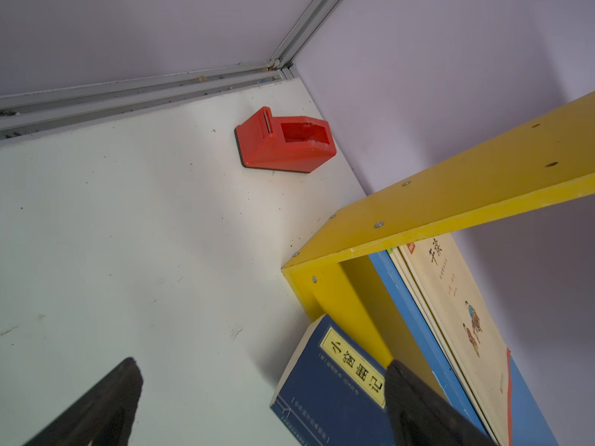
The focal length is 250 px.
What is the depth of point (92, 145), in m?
0.258
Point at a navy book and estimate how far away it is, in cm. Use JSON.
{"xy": [329, 398], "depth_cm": 25.4}
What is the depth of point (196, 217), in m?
0.304
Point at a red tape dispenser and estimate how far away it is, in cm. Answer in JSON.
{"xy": [291, 144], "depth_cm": 35.5}
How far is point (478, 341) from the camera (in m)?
0.315
